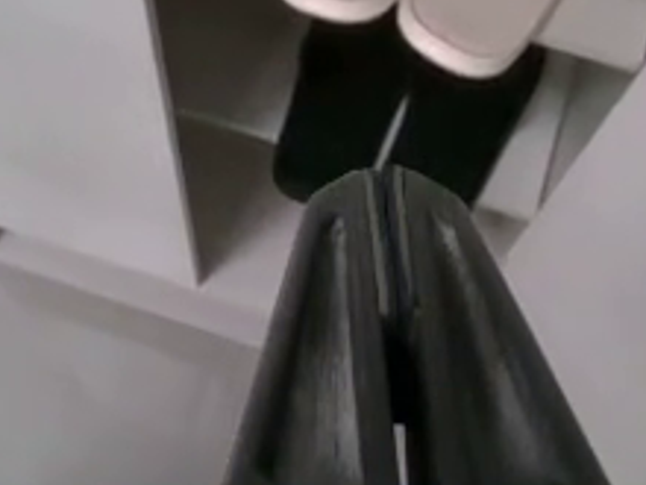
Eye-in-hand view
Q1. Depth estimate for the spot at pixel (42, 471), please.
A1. about 39.6 in

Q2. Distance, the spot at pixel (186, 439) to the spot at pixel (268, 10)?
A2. about 18.3 in

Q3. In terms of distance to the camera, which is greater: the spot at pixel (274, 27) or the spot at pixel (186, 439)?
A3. the spot at pixel (186, 439)

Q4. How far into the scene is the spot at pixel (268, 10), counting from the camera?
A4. about 32.5 in

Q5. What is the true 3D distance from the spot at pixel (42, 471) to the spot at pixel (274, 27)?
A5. about 20.8 in

